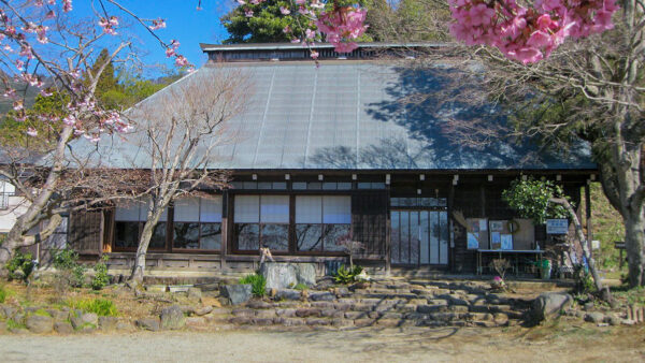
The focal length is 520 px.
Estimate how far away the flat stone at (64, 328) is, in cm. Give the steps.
Edges: (53, 327), (73, 327)
True span ≈ 36.6 cm
Span in the image = 73 - 53 = 20 px
Depth = focal length · true span / span in the image = 520 · 36.6 / 20 = 951.6 cm
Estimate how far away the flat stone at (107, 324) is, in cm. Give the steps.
Edges: (98, 323), (118, 323)
True span ≈ 37.3 cm
Span in the image = 118 - 98 = 20 px
Depth = focal length · true span / span in the image = 520 · 37.3 / 20 = 969.8 cm
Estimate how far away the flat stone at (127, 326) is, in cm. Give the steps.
Edges: (116, 326), (136, 328)
True span ≈ 38.4 cm
Span in the image = √((136 - 116)² + (328 - 326)²) = 20 px
Depth = focal length · true span / span in the image = 520 · 38.4 / 20 = 998.4 cm
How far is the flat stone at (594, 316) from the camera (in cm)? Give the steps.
Edges: (585, 315), (604, 318)
True span ≈ 35.7 cm
Span in the image = √((604 - 585)² + (318 - 315)²) = 19 px
Depth = focal length · true span / span in the image = 520 · 35.7 / 19 = 977.1 cm
